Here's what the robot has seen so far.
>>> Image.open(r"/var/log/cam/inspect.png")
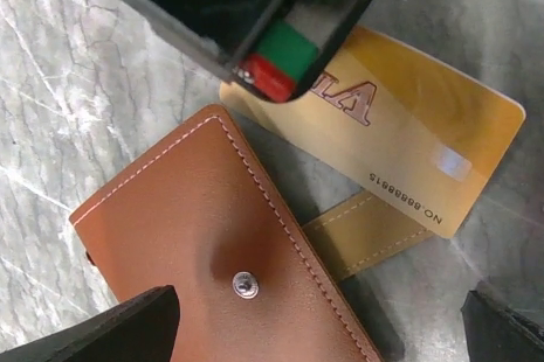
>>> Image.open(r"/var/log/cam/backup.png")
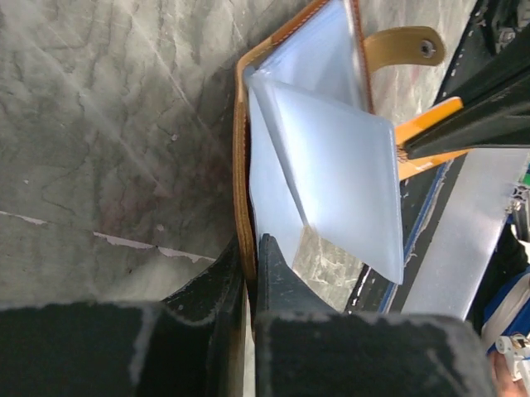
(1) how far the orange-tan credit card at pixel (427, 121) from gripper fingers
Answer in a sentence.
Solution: The distance separating the orange-tan credit card at pixel (427, 121) from the fingertips is 3.3 in.
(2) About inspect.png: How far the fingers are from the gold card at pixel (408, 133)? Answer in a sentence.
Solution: The separation between the fingertips and the gold card at pixel (408, 133) measures 2.1 in.
